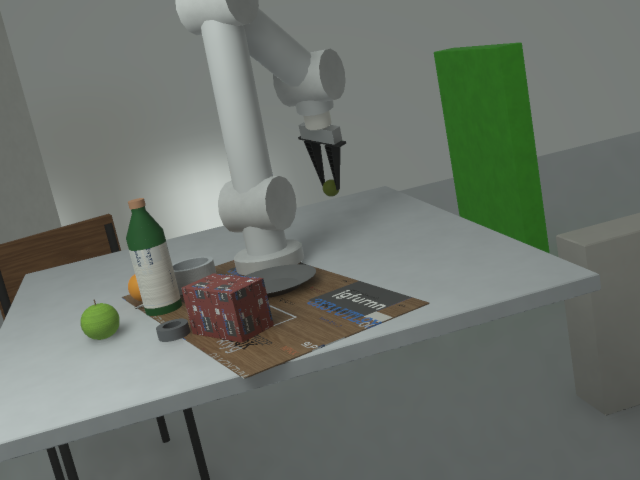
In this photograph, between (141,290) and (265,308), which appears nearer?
(265,308)

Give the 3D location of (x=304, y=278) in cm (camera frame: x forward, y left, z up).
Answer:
(149.6, 2.9, -7.1)

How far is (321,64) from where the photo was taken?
5.527ft

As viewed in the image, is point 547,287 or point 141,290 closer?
point 547,287

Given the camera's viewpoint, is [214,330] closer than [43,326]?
Yes

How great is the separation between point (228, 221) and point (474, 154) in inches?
92.33

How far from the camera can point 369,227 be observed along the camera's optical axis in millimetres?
1824

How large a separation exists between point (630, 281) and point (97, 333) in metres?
1.657

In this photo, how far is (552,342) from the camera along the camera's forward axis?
3.074m

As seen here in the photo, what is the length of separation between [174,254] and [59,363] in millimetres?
631

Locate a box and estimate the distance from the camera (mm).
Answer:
[228, 307], 1257 mm

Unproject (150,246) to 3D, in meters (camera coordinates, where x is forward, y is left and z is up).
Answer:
(1.457, 0.306, -0.012)

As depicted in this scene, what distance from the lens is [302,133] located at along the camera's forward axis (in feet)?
6.027

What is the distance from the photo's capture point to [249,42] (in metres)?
1.594

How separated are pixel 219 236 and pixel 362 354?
93.0 cm

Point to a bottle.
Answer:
(151,262)

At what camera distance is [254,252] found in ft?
5.336

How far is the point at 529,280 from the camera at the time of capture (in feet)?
4.216

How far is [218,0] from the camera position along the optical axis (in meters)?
1.486
